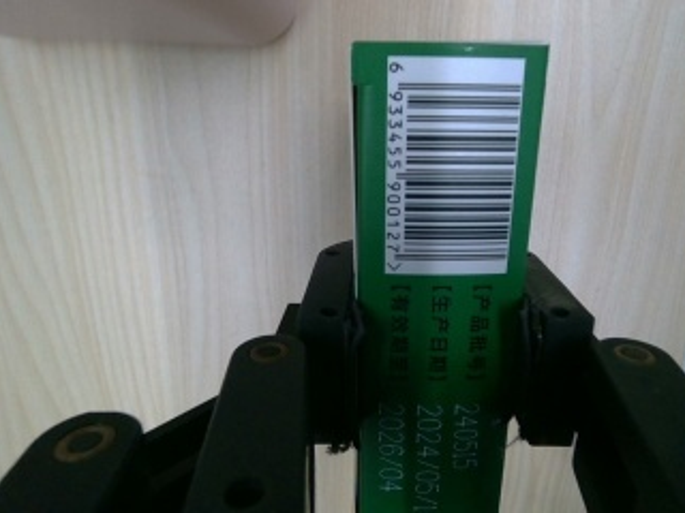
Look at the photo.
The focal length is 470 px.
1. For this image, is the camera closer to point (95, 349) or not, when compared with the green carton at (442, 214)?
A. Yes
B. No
B
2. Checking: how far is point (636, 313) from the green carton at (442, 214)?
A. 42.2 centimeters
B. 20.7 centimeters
B
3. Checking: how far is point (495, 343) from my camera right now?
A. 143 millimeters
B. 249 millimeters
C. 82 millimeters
C
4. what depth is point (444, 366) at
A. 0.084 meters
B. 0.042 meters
A
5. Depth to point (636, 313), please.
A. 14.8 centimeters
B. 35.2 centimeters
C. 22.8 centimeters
C
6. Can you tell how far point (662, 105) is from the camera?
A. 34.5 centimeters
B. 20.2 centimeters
B
